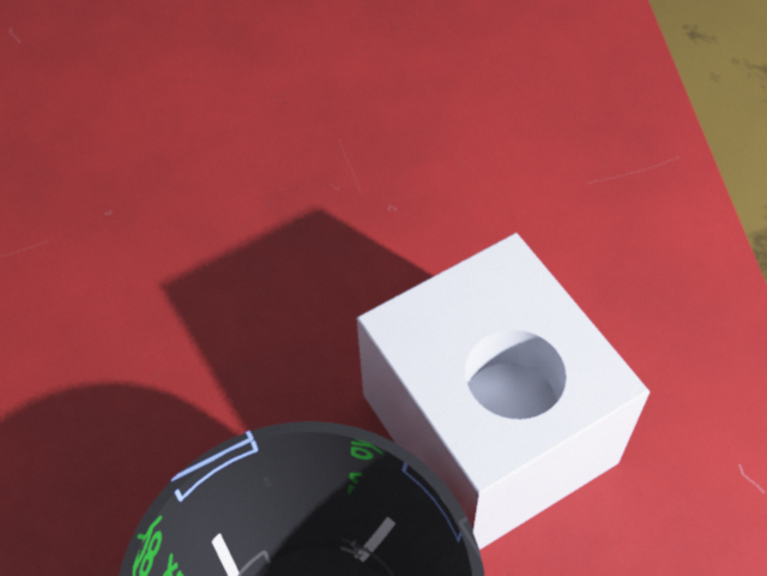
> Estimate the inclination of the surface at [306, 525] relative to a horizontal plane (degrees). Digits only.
60
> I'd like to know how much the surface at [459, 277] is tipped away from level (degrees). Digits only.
0
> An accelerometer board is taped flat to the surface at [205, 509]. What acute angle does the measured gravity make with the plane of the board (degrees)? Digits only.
20
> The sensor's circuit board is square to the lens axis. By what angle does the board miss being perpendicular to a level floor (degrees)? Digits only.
58
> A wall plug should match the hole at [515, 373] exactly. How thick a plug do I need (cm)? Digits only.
2.8
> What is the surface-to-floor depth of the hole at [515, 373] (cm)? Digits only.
2.0
